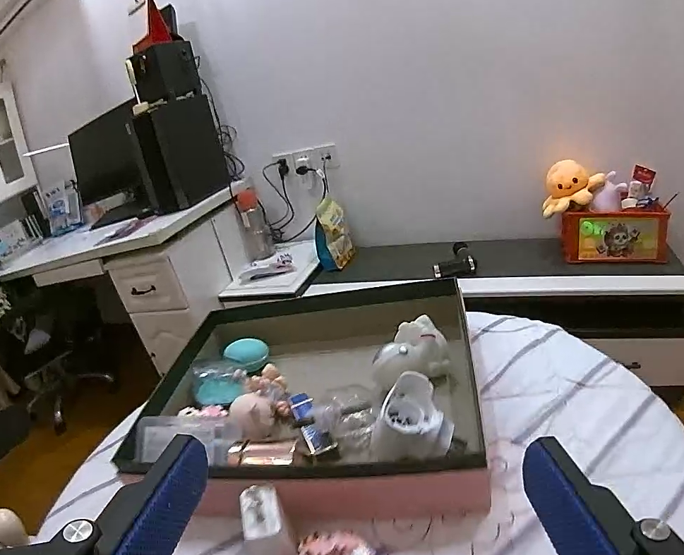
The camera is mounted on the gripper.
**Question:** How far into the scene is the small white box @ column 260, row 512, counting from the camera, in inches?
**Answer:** 9.1 in

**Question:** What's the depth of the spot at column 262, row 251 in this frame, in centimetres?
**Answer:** 156.5 cm

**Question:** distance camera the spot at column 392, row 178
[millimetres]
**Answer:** 1427 mm

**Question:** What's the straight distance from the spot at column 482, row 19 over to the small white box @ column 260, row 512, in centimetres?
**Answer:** 135.6 cm

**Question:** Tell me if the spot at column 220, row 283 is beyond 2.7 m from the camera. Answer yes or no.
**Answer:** no

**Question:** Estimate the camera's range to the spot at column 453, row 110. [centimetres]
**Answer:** 126.3 cm

